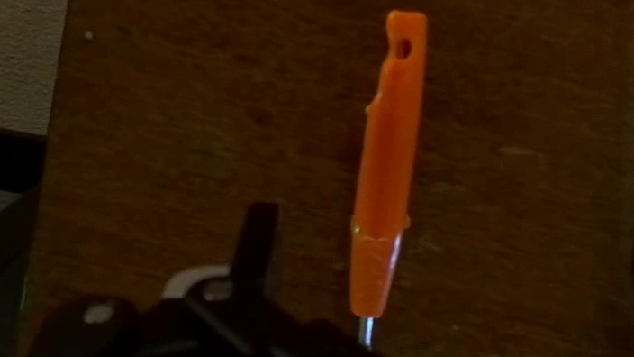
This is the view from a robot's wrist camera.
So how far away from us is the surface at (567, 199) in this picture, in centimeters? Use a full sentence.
The camera sees the surface at (567, 199) at a depth of 23.7 cm.
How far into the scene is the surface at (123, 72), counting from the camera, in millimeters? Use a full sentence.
The surface at (123, 72) lies at roughly 217 mm from the camera.
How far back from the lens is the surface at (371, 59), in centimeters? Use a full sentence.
The estimated depth of the surface at (371, 59) from the camera is 21.9 cm.
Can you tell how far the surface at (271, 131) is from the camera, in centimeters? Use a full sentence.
The range from the camera to the surface at (271, 131) is 22.5 cm.
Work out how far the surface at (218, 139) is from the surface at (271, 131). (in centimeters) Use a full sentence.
The surface at (218, 139) and the surface at (271, 131) are 1.8 cm apart.
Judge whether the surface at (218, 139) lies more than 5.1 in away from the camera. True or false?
True
